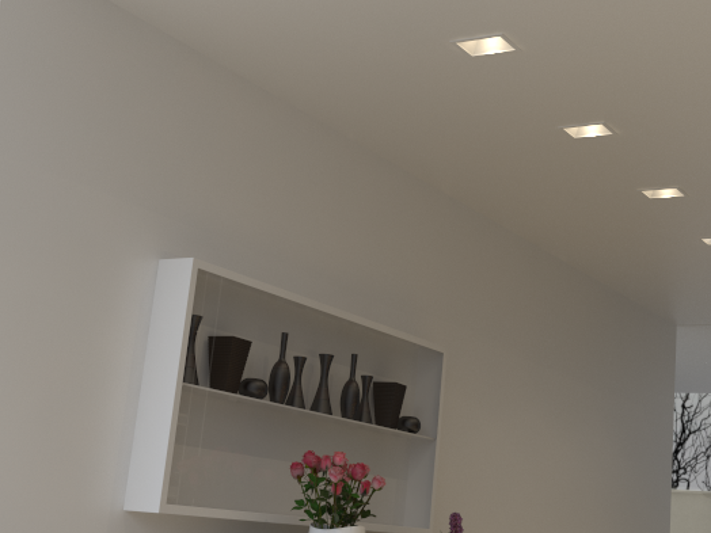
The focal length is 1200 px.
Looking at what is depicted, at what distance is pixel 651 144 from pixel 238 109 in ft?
6.06

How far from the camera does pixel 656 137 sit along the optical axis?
17.2 ft

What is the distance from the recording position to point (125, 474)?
442cm

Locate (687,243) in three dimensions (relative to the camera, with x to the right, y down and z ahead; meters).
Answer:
(1.95, -0.13, 6.95)

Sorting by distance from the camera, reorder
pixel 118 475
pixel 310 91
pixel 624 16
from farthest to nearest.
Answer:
pixel 310 91
pixel 118 475
pixel 624 16

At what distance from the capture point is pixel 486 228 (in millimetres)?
6811

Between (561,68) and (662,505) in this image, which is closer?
(561,68)

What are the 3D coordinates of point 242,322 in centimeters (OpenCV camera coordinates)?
(-44, 21, 473)

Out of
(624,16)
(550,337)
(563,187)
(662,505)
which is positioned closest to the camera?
(624,16)

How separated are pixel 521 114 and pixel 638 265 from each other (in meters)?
2.77

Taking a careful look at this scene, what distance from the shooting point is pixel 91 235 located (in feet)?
14.2

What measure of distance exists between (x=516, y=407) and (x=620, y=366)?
1682 millimetres

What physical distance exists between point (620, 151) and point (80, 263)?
253 cm

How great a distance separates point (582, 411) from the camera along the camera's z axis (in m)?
7.83

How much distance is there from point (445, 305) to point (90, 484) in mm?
2586

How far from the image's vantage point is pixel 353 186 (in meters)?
5.71

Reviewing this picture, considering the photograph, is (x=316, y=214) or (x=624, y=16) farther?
(x=316, y=214)

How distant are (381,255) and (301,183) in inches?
28.1

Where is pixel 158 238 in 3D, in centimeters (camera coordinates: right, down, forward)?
(-74, -11, 460)

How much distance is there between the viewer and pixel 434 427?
19.4 ft

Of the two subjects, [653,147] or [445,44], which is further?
[653,147]

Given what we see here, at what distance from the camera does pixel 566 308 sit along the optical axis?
25.2 ft

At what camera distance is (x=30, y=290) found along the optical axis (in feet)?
13.4
